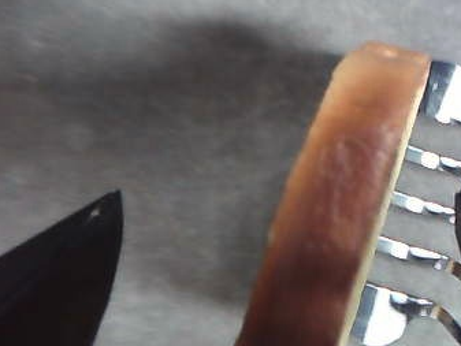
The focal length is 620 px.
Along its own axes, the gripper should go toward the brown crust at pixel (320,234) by 6 millimetres to the right and 9 millimetres down.
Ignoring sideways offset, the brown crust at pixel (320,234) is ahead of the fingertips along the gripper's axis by 12 millimetres.
